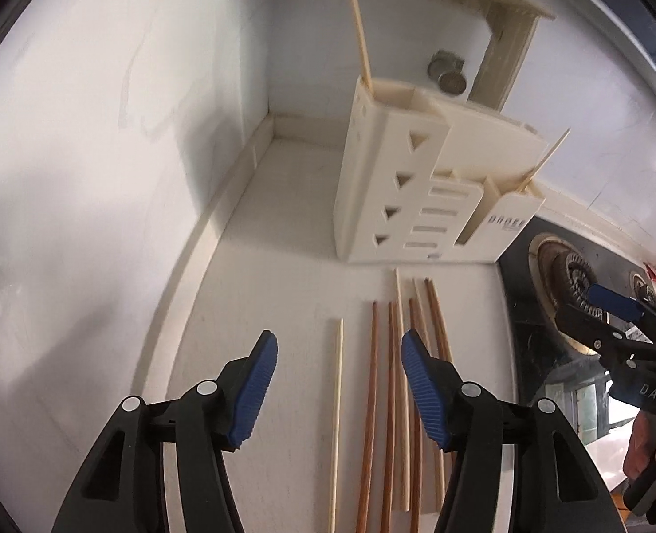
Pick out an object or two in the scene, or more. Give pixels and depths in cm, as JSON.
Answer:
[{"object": "brown chopsticks", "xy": [371, 412], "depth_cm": 20.2}, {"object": "cream holder", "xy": [422, 190], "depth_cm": 20.5}, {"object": "white worktop", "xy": [263, 252], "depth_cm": 28.4}]

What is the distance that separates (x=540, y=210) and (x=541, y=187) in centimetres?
5.2

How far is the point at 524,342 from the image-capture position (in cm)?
24.3

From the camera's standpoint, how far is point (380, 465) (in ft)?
0.582

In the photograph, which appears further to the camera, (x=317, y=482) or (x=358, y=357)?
(x=358, y=357)

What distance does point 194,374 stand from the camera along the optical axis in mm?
206

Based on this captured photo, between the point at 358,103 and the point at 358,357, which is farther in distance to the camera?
the point at 358,357

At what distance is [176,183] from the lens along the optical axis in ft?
0.644

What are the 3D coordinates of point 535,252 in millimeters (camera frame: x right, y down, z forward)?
(307, -23, 319)

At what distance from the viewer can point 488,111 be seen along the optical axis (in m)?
0.194

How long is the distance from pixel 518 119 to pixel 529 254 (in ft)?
0.724

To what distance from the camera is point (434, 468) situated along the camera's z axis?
0.173 meters

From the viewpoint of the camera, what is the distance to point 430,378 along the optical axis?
82mm

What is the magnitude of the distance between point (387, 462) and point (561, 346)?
10.23 inches

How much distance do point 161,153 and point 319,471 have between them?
27.4 cm

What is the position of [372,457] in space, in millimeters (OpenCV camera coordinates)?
(35, 155, 179)

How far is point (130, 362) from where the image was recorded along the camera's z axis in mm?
156

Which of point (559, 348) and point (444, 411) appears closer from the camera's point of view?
point (444, 411)
